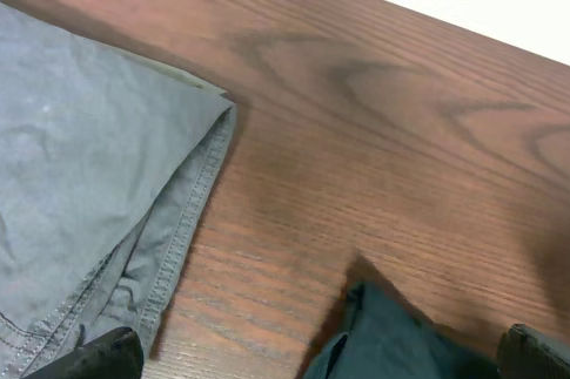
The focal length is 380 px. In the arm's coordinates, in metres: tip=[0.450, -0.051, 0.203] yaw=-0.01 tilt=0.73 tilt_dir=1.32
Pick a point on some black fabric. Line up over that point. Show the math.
Black fabric: at (390, 373)
Where the gripper would land: (261, 319)
Offset right in the image ≈ 0.101 m
Offset up in the image ≈ -0.041 m
Image right, in the arm's axes = (cos(yaw), sin(yaw)) = (cos(-0.01), sin(-0.01)) = (1.000, -0.010)
Image up, in the arm's axes = (-sin(yaw), cos(yaw)) = (0.010, 1.000)
Move = offset right * image right + offset up * image up = 0.101 * (1.000, -0.010) + (-0.041) * (0.010, 1.000) = (0.101, -0.042) m
Goal = tip + move = (0.450, -0.051) + (0.101, -0.042) = (0.551, -0.093) m
Distance to move = sqrt(0.101^2 + (-0.042)^2) = 0.109 m
Lined up before moving (within 0.02 m)? 0.109 >= 0.02, so no
